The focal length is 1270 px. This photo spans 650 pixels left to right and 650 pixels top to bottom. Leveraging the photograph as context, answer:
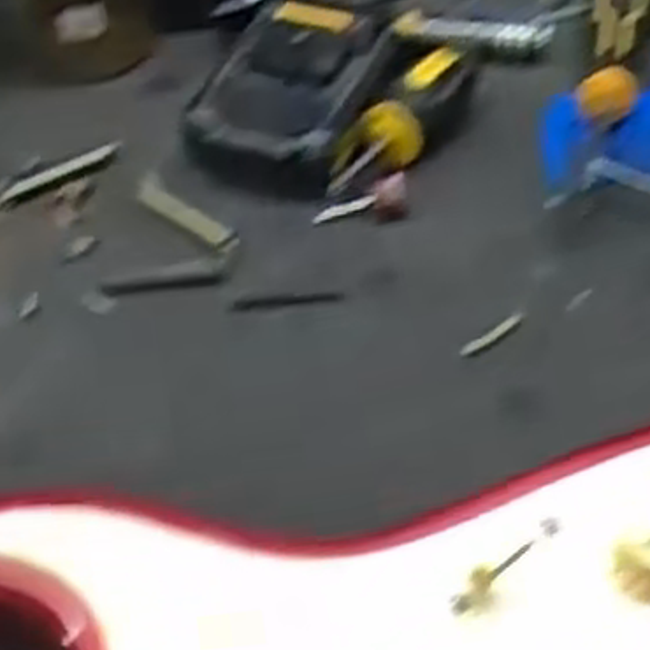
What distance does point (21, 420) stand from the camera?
0.499 meters

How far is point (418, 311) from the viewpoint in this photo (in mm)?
534

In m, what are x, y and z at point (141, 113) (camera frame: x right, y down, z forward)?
(-0.090, -0.103, 0.634)

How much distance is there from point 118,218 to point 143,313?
0.194ft

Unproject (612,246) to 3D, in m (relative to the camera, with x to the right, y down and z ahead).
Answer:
(0.120, -0.032, 0.545)

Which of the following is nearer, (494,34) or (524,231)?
(524,231)

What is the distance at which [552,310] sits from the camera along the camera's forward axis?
0.528m

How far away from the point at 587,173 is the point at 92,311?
22.1 cm

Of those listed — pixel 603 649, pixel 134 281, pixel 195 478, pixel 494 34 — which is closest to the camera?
pixel 603 649

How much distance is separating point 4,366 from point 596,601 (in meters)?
0.263

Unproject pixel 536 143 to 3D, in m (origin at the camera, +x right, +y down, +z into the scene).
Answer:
(0.095, -0.081, 0.591)

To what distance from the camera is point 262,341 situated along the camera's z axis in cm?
53.2

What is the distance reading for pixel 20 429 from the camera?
495 mm

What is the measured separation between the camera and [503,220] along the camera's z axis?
21.92 inches

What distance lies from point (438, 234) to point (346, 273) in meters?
0.043

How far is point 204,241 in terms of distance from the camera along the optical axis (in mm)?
562

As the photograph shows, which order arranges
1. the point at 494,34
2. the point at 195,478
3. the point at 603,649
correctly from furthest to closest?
the point at 494,34, the point at 195,478, the point at 603,649

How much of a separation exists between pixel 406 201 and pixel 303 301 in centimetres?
6.6

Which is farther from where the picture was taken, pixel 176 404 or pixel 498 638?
pixel 176 404

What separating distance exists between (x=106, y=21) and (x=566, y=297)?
10.59 inches

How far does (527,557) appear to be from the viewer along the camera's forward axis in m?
0.396

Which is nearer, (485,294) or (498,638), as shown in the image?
(498,638)

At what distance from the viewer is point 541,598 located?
0.387 metres
